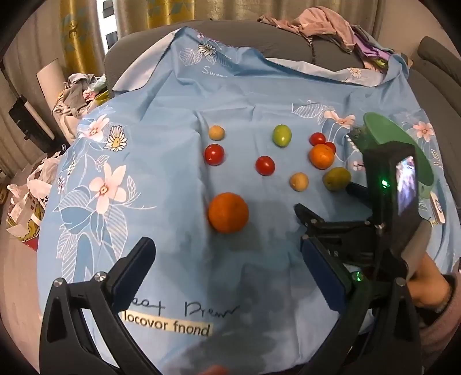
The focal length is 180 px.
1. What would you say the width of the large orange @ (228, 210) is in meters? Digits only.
0.044
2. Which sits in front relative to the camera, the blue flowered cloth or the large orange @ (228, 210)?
blue flowered cloth
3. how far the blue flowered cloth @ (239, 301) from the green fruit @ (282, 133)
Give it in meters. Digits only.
0.250
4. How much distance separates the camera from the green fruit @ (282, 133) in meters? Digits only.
0.275
